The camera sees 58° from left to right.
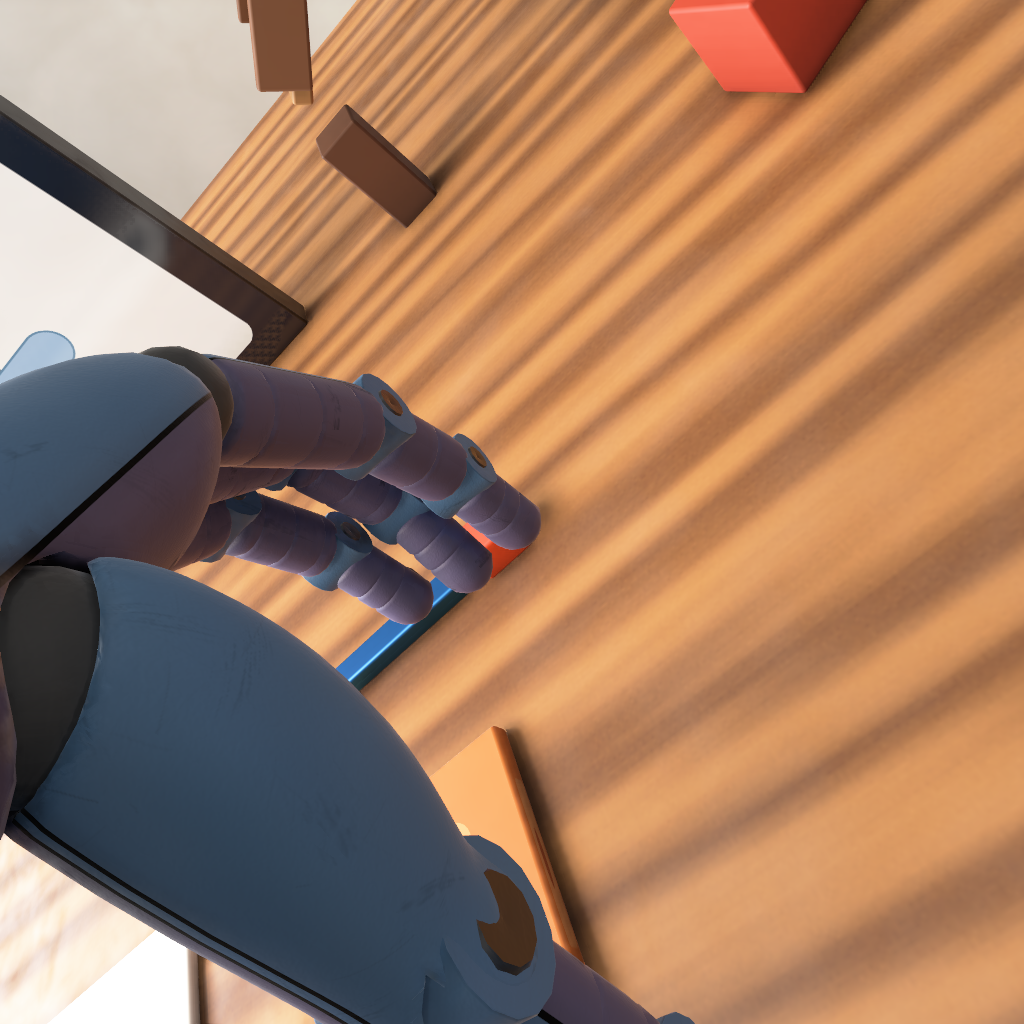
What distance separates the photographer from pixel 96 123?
2.37 meters

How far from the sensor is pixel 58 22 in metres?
2.20

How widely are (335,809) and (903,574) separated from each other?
0.747 feet

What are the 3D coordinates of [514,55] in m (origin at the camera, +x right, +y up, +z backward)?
(0.002, 0.294, -0.594)

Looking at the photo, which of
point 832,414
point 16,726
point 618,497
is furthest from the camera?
point 618,497

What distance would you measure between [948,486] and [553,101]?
0.36 m

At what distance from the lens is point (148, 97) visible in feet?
7.74

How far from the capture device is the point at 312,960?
0.09 metres

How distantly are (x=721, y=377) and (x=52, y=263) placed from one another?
0.42 m

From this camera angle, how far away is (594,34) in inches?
21.09

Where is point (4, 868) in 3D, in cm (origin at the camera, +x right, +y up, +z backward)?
(-32.4, -22.8, -58.9)

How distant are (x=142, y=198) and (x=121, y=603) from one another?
55.2cm

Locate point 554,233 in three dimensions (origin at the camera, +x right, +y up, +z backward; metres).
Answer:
(0.022, 0.143, -0.475)

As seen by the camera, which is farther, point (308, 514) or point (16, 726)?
point (308, 514)

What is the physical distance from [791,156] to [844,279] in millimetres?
78

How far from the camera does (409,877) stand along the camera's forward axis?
0.09 meters

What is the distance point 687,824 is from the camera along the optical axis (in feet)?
0.94

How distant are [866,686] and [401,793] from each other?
0.21 meters

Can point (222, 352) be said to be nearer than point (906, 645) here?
No

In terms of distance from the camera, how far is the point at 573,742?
0.33m

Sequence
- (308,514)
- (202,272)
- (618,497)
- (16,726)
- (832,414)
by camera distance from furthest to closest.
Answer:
(202,272)
(618,497)
(832,414)
(308,514)
(16,726)

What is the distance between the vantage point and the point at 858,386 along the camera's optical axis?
1.021ft

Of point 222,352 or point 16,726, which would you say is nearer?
point 16,726
